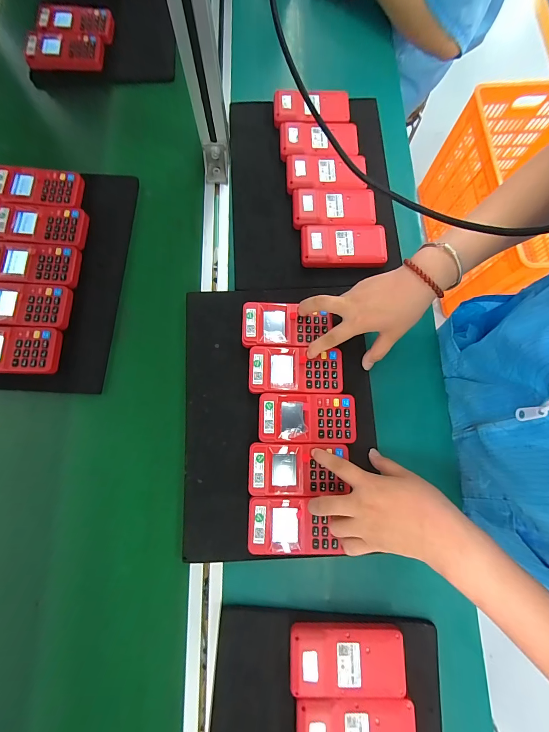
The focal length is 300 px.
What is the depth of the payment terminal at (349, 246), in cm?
44.8
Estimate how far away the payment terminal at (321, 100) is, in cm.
50.1
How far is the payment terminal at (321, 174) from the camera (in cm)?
47.6
